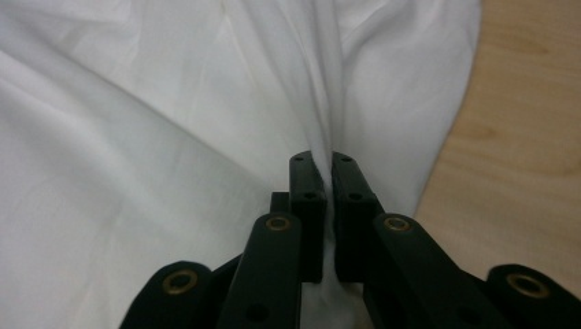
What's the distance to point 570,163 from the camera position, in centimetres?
~11.4 cm
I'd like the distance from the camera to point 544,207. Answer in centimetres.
~10.7 cm
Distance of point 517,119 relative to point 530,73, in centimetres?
~2.9 cm
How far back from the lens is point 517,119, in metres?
~0.125 m
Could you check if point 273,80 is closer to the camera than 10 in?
yes
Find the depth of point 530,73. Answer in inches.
~5.3 in
